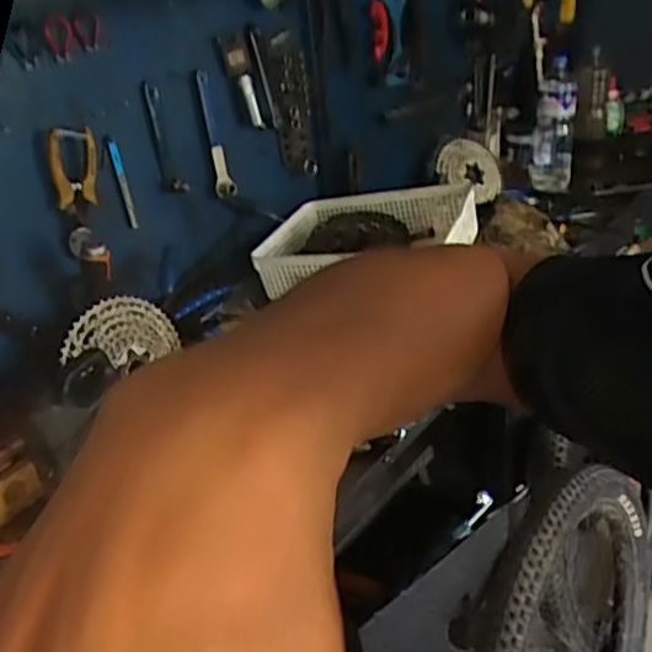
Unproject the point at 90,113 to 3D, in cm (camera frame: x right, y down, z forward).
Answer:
(-30.9, -27.9, 90.2)

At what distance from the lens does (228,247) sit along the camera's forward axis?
1105mm

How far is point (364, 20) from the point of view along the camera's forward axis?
1192mm

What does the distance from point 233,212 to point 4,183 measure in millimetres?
336

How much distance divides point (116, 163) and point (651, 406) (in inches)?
32.91

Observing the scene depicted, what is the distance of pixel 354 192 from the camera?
124.9 cm

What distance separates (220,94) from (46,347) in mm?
461

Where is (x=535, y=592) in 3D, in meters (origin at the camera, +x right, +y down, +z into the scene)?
(0.281, 0.357, 0.921)

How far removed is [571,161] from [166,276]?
1231 mm

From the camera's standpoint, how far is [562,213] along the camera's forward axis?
146.3 centimetres

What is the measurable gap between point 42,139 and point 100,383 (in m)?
0.31

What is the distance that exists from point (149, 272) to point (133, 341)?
4.43 inches

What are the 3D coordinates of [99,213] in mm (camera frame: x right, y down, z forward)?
(-307, -152, 928)

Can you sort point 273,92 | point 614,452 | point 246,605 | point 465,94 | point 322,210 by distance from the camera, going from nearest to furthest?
point 246,605
point 614,452
point 273,92
point 322,210
point 465,94

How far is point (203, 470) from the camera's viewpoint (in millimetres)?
138

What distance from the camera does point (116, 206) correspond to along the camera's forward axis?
0.96 metres

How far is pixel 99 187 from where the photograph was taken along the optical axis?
92.4cm

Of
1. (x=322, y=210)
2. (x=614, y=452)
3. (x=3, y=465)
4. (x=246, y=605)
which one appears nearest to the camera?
(x=246, y=605)

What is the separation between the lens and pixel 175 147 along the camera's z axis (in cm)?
99.8

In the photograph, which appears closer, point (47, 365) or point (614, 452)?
point (614, 452)

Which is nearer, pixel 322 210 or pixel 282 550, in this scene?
pixel 282 550

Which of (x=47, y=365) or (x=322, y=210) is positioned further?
(x=322, y=210)

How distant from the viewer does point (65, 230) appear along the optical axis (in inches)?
35.15
